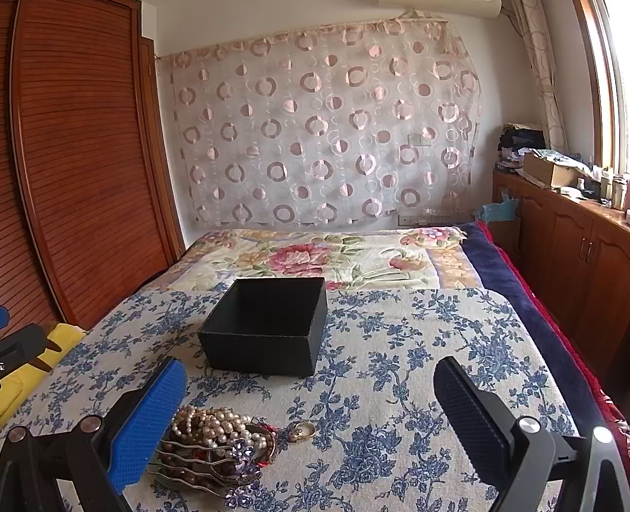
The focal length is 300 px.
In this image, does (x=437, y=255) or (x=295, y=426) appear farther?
(x=437, y=255)

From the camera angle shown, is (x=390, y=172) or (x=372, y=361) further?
(x=390, y=172)

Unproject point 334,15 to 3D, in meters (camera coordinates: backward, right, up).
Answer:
(-1.660, 0.146, 1.717)

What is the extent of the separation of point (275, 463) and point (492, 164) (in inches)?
92.38

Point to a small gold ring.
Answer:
(307, 430)

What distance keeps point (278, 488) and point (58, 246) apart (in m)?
1.018

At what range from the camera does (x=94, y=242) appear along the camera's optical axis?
92.9cm

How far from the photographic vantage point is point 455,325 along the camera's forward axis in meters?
0.364

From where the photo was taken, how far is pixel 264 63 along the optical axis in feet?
6.068

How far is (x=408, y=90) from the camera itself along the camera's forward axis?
1.814 meters

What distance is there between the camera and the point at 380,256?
126.5cm

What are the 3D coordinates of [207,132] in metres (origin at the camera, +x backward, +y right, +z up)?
(-2.090, -0.810, 0.953)

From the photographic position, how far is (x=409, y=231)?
4.690 feet

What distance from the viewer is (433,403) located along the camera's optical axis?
0.257m

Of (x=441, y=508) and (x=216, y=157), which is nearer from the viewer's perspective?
(x=441, y=508)

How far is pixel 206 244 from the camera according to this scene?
148.8cm

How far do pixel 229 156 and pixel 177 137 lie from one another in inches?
19.18

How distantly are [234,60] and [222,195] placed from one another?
1.069 metres
